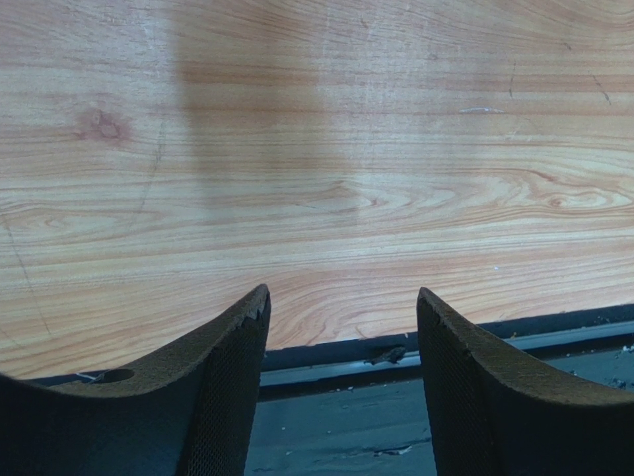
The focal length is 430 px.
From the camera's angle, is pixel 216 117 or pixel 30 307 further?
pixel 30 307

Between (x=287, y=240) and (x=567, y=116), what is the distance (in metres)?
0.125

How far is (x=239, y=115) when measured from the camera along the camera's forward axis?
0.488 ft

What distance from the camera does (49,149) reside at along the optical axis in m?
0.146

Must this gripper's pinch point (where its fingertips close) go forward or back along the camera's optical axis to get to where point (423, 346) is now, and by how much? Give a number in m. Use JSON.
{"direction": "back", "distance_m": 0.018}

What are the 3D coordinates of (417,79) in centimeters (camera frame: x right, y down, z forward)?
(3.6, -5.6, 15.0)

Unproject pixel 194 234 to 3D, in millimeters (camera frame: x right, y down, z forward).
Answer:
(-48, -1, 172)

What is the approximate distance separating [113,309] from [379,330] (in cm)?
12.4

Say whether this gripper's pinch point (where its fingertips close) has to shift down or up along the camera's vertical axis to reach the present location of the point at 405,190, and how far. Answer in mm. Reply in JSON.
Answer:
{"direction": "up", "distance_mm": 40}

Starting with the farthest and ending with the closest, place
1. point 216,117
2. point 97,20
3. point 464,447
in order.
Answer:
point 216,117
point 97,20
point 464,447

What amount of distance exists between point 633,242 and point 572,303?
0.147 ft

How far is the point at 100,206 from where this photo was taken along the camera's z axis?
0.160 meters

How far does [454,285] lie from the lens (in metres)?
0.210

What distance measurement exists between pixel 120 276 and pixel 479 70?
0.524ft

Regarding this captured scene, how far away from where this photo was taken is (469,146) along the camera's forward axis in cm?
16.8

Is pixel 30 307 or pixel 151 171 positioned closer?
pixel 151 171

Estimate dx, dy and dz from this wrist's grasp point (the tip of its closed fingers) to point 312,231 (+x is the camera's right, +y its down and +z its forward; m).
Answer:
(-0.011, -0.023, 0.031)

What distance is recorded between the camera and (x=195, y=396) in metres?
0.078

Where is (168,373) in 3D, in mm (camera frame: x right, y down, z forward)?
(-27, 24, 78)

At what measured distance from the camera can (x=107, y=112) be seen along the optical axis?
0.467 ft

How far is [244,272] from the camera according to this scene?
0.610 feet

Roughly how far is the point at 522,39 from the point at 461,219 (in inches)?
2.94

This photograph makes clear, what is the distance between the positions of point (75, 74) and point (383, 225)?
0.121m

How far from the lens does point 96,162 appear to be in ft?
0.495

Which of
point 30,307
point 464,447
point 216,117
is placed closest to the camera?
point 464,447

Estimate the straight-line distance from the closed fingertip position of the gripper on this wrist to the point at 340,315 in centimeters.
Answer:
6.3
